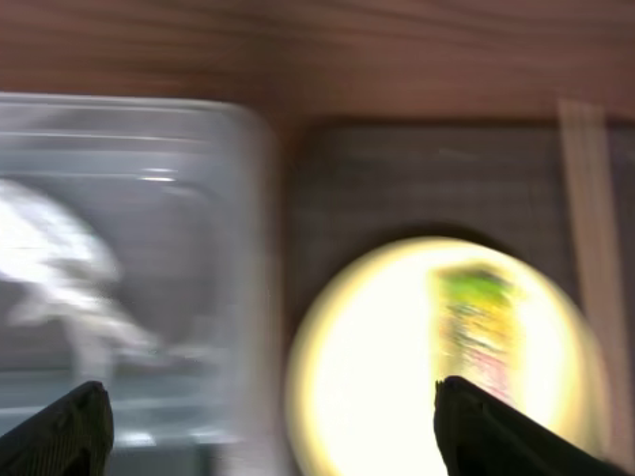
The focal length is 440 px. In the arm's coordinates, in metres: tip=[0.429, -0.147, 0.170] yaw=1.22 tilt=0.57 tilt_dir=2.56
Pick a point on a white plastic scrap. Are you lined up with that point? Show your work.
White plastic scrap: at (34, 252)
Going straight down, the gripper lands at: (224, 328)
Error right in the image ≈ -0.106 m
Error up in the image ≈ 0.043 m
Image right, in the arm's axes = (cos(yaw), sin(yaw)) = (cos(1.22), sin(1.22)) = (0.344, 0.939)
Image up, in the arm's axes = (-sin(yaw), cos(yaw)) = (-0.939, 0.344)
Move = error right · image right + error up · image up = -0.106 · (0.344, 0.939) + 0.043 · (-0.939, 0.344) = (-0.077, -0.085) m
Goal = tip + move = (0.429, -0.147) + (-0.077, -0.085) = (0.352, -0.232) m
Distance to move = √((-0.077)² + (-0.085)²) = 0.115 m
Lined up (within 0.02 m)? 0.115 ≥ 0.02, so no
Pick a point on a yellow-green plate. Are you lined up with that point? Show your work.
Yellow-green plate: at (443, 361)
Going straight down, the gripper lands at: (224, 328)
Error right in the image ≈ 0.139 m
Error up in the image ≈ -0.020 m
Image right, in the arm's axes = (cos(yaw), sin(yaw)) = (cos(1.22), sin(1.22)) = (0.344, 0.939)
Image up, in the arm's axes = (-sin(yaw), cos(yaw)) = (-0.939, 0.344)
Move = error right · image right + error up · image up = 0.139 · (0.344, 0.939) + (-0.020) · (-0.939, 0.344) = (0.067, 0.124) m
Goal = tip + move = (0.429, -0.147) + (0.067, 0.124) = (0.496, -0.023) m
Distance to move = √(0.067² + 0.124²) = 0.141 m
Lined up (within 0.02 m)? 0.141 ≥ 0.02, so no
